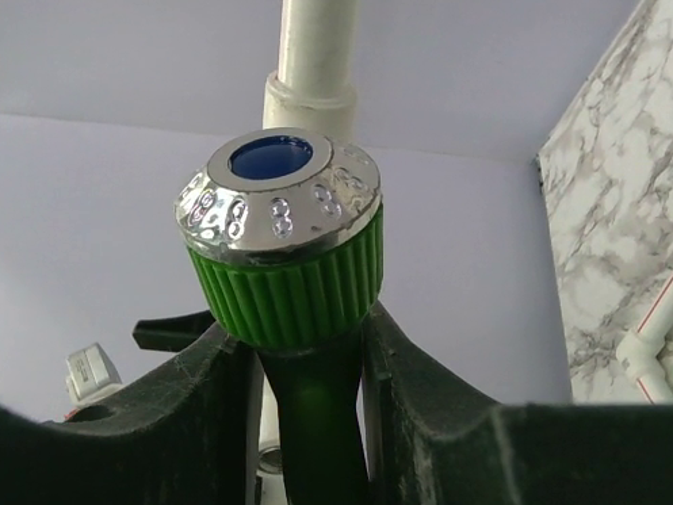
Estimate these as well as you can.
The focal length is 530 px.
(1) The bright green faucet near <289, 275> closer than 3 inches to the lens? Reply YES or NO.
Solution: NO
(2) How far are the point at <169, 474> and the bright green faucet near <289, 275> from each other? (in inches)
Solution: 1.4 inches
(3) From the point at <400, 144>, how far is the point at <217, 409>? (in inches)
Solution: 33.5 inches
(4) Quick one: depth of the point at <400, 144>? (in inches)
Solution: 35.9 inches
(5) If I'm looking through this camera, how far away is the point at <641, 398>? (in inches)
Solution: 22.2 inches
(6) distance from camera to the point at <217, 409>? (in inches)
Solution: 3.9 inches
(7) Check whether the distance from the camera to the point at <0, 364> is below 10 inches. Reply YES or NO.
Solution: NO
